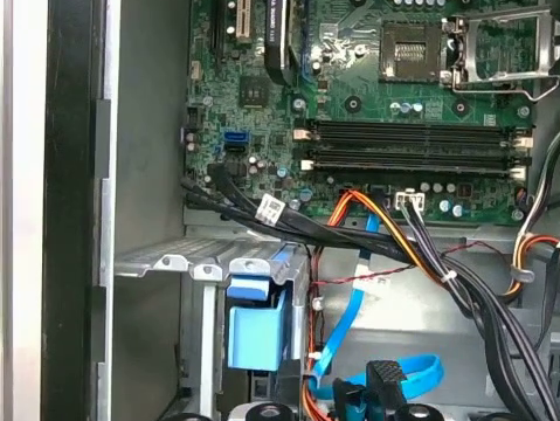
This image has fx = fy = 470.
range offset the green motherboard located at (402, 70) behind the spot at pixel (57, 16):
13.4 cm
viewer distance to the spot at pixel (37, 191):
38.2 cm
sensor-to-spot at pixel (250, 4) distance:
32.0 cm
